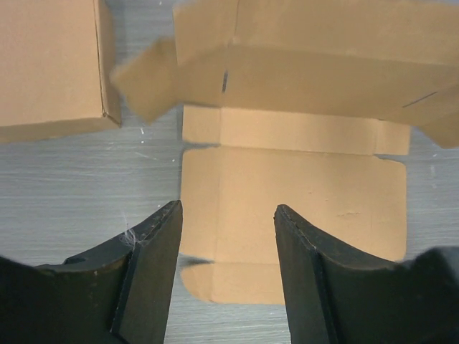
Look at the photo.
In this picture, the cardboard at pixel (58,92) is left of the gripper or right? left
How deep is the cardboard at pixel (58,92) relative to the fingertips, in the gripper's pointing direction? 236 mm
